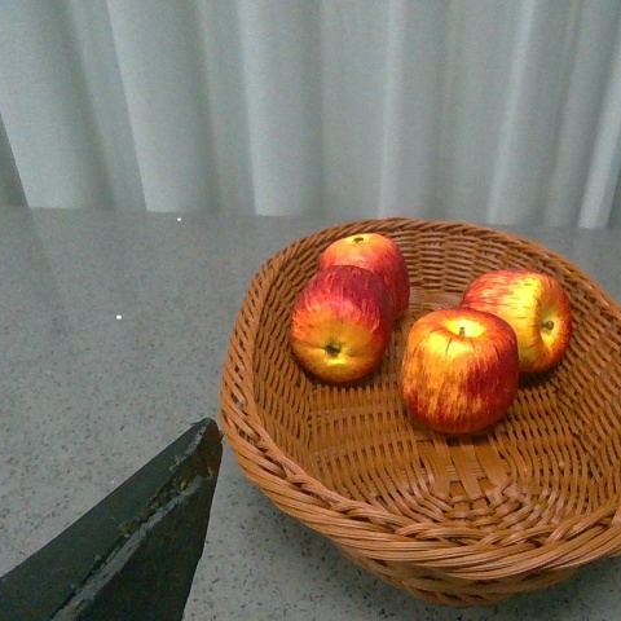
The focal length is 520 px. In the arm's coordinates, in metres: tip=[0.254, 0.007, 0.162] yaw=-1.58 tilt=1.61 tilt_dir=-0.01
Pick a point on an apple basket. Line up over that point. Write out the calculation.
Apple basket: pixel (461, 544)
Going straight down, the gripper lands: below the picture
Gap right in the picture ~ 0.021 m
Gap up in the picture ~ 0.038 m
Picture right, in the arm's axes = (cos(yaw), sin(yaw)) = (cos(-1.58), sin(-1.58)) = (-0.009, -1.000)
Picture up, in the arm's axes = (-sin(yaw), cos(yaw)) = (1.000, -0.009)
Move = gap right * picture right + gap up * picture up = 0.021 * (-0.009, -1.000) + 0.038 * (1.000, -0.009) = (0.038, -0.021) m
Goal = tip + move = (0.254, 0.007) + (0.038, -0.021) = (0.292, -0.014) m
Length of the move = sqrt(0.038**2 + (-0.021)**2) = 0.043 m
Lined up before moving (within 0.02 m)? 0.043 >= 0.02, so no
